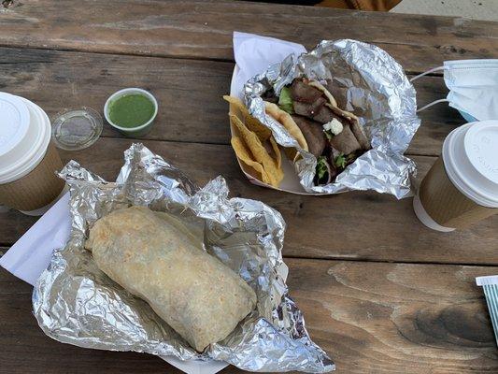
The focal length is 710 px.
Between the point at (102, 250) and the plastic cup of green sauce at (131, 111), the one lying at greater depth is the plastic cup of green sauce at (131, 111).
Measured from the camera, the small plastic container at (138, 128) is 0.858 m away.
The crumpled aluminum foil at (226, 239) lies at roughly 0.815 m from the camera.
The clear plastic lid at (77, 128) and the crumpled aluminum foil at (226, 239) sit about 0.235 m from each other.
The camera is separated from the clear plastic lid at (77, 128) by 0.873 m.
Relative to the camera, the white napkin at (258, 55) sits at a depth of 0.925 m.
